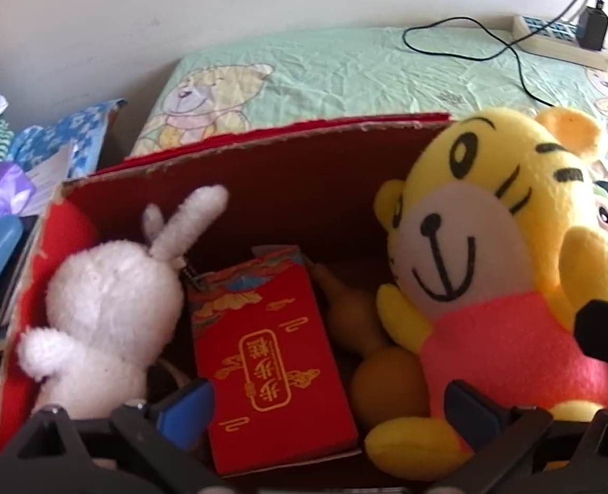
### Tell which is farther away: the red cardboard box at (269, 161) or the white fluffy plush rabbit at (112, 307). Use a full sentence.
Between the red cardboard box at (269, 161) and the white fluffy plush rabbit at (112, 307), the greater distance from the camera belongs to the red cardboard box.

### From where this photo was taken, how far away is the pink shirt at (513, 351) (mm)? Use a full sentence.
Relative to the camera, the pink shirt at (513, 351) sits at a depth of 130 mm.

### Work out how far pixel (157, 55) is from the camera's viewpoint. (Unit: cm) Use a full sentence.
In camera coordinates, pixel (157, 55) has a depth of 58.6 cm.

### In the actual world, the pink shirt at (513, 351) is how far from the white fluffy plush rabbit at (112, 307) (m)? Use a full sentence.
The 3D distance between the pink shirt at (513, 351) and the white fluffy plush rabbit at (112, 307) comes to 0.178 m.

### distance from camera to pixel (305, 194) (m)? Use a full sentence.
Pixel (305, 194) has a depth from the camera of 0.233 m.

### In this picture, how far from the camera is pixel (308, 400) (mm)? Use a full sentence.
Seen from the camera, pixel (308, 400) lies at a depth of 199 mm.

